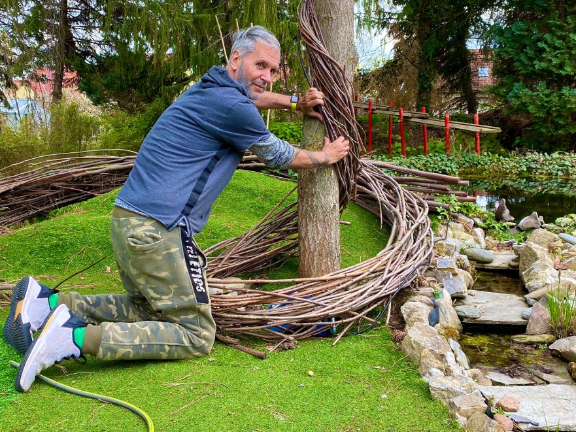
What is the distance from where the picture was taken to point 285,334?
280cm

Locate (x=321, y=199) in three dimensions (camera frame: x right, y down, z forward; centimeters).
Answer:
(22, -11, 323)

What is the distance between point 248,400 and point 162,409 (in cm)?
37

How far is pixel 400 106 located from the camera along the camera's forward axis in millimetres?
16872

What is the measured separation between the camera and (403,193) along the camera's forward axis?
410 cm

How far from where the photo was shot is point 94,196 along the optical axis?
554cm

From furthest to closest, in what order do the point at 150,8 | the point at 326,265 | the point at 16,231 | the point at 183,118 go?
the point at 150,8, the point at 16,231, the point at 326,265, the point at 183,118

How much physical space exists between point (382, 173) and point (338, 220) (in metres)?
1.16

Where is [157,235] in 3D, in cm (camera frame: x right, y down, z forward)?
(-65, 10, 248)

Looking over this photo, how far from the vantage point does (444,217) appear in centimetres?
510

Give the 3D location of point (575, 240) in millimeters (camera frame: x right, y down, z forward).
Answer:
(2963, 249, 4967)

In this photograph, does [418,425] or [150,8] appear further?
[150,8]

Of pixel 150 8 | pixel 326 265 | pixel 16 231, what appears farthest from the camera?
pixel 150 8

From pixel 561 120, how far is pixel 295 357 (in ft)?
39.7

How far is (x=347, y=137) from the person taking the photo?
10.4 feet

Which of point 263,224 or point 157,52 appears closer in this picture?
point 263,224

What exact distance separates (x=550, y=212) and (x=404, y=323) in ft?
16.5

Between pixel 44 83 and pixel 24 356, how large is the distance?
38.4ft

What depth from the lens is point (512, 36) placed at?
12.8m

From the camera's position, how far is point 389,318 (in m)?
3.09

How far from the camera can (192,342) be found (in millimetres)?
2561

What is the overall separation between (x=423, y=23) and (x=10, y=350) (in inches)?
642

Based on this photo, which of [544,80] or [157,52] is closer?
[157,52]
